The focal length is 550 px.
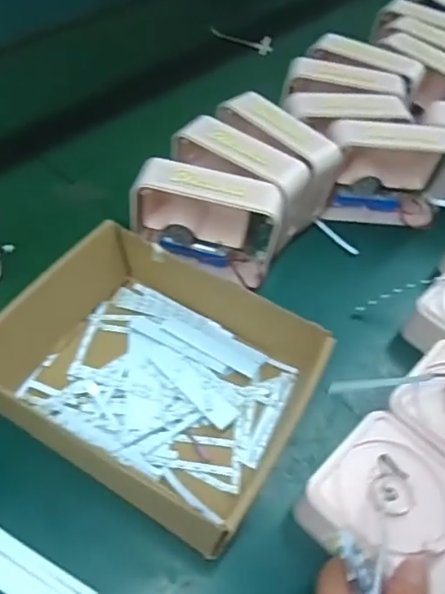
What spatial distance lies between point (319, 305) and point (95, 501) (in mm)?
274

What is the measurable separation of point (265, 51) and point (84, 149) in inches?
13.42

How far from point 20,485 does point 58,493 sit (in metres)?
0.027

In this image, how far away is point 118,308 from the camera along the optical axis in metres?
0.485

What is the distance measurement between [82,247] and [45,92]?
0.373 metres

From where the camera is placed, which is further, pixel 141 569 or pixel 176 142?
pixel 176 142

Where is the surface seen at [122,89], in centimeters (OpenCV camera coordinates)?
(-13.5, -27.7, 72.7)

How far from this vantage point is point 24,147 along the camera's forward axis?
63.2cm

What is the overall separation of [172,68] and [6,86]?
0.760 ft

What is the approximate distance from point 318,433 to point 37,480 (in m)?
0.220

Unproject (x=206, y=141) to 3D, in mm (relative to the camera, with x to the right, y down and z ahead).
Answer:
(-15, -140, 495)

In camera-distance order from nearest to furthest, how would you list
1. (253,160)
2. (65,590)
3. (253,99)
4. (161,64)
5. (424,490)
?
(65,590), (424,490), (253,160), (253,99), (161,64)

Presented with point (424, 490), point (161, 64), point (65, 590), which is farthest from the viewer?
point (161, 64)

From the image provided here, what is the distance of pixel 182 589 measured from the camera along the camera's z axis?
35.9 cm

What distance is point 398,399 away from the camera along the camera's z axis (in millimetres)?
424

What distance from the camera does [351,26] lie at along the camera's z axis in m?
0.825

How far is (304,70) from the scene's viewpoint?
589 mm

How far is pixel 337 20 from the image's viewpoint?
848 mm

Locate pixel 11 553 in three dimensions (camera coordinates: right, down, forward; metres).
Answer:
(-0.140, 0.170, 0.354)

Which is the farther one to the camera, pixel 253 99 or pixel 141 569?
pixel 253 99

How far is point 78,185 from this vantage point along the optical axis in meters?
0.601

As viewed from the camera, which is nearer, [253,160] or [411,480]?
[411,480]

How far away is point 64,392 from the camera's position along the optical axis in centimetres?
42.7
